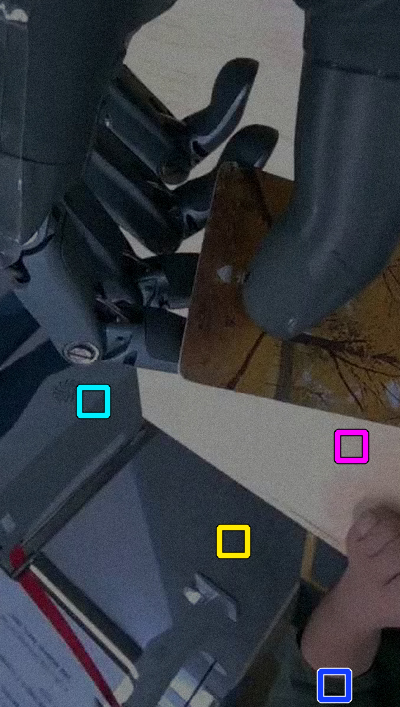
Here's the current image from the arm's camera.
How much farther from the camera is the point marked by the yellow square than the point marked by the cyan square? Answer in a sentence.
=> From the camera, the point marked by the yellow square is more distant than the point marked by the cyan square by 135 cm.
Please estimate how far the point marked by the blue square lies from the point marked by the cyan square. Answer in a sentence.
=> A string stretched from the point marked by the blue square to the point marked by the cyan square would measure 100 cm.
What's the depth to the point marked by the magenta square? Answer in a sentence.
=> The point marked by the magenta square is at a depth of 43 cm.
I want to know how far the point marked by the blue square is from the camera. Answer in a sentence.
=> The camera is separated from the point marked by the blue square by 60 cm.
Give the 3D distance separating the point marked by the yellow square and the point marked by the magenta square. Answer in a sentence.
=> distance from the point marked by the yellow square to the point marked by the magenta square is roughly 255 cm
